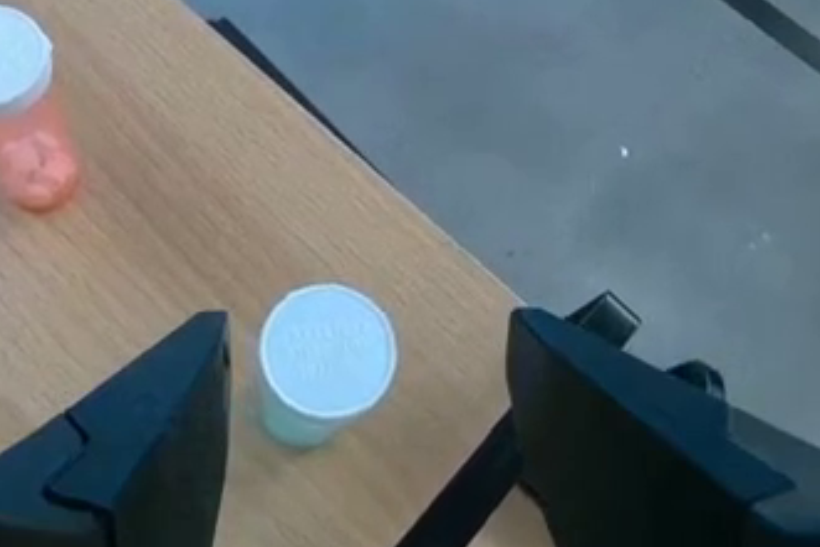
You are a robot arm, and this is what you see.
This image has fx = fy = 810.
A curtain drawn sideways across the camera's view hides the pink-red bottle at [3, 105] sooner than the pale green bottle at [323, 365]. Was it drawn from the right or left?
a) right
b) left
b) left
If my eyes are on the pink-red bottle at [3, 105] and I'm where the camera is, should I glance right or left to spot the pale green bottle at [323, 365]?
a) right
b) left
a) right
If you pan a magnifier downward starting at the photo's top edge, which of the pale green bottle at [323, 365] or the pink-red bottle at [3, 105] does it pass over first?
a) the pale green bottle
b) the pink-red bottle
b) the pink-red bottle
